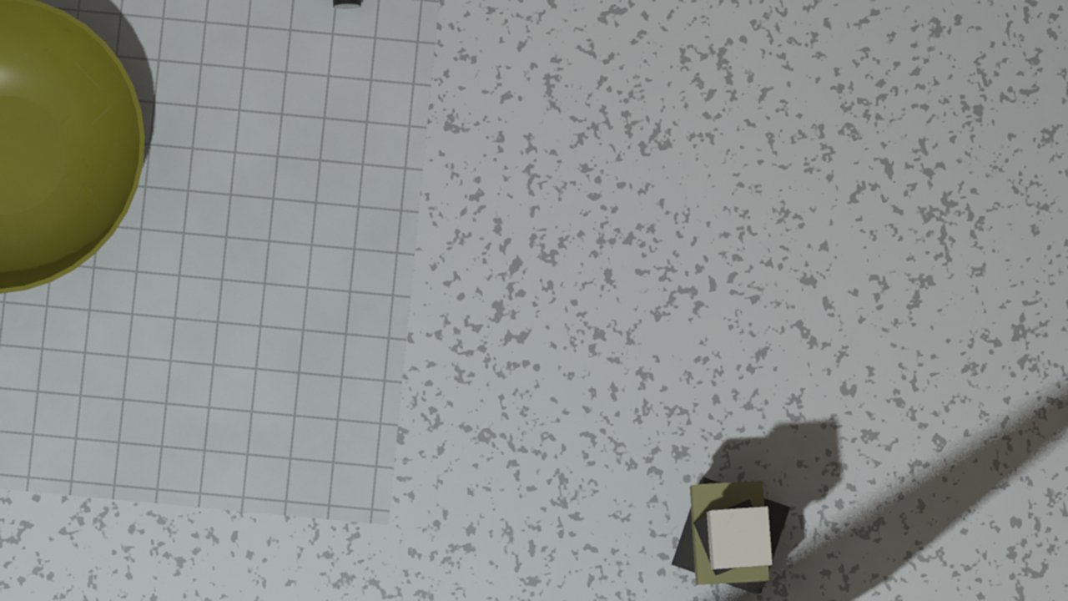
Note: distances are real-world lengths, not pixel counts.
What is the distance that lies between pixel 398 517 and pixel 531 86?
288 millimetres

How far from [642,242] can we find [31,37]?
0.408m

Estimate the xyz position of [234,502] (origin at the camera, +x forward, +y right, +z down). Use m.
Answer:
(2.142, -0.190, 0.128)

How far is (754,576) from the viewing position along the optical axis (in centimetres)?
205.5

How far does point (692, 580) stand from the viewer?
2.139 metres

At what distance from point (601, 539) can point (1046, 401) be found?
0.971ft

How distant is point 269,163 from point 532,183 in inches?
6.62

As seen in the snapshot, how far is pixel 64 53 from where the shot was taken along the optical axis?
7.039 feet

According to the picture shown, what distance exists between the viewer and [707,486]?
2.060 metres

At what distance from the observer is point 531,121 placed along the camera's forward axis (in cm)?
216.5

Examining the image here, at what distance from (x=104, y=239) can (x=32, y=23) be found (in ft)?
0.490

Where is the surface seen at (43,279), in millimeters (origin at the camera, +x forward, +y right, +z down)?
(2101, -304, -13)

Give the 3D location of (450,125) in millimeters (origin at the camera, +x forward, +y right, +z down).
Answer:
(2165, -54, -112)

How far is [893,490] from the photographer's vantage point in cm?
214.5

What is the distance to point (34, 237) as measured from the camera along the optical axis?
214.8 centimetres

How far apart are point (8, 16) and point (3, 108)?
0.207 ft

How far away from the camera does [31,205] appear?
215.5 centimetres

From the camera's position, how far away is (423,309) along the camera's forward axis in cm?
215.4
